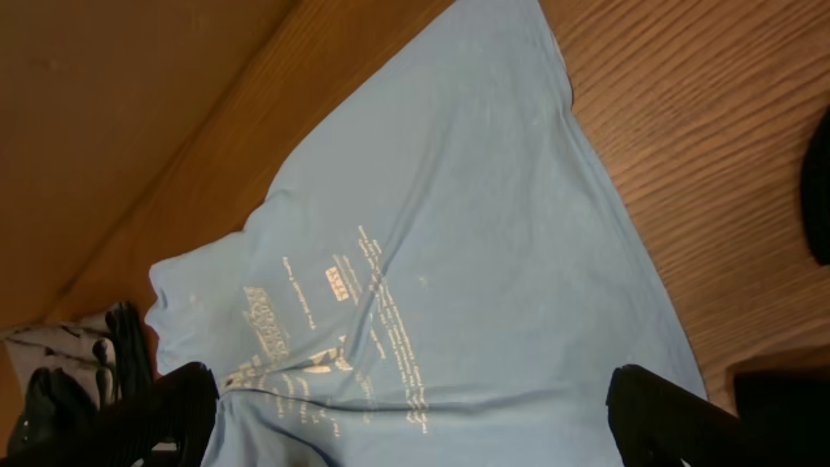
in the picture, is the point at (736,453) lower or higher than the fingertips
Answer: lower
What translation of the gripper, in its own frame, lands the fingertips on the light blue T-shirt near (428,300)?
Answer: right: 16 mm, then down: 174 mm, then forward: 296 mm
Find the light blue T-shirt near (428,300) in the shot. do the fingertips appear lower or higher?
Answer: lower
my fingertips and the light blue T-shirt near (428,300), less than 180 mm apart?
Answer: nope
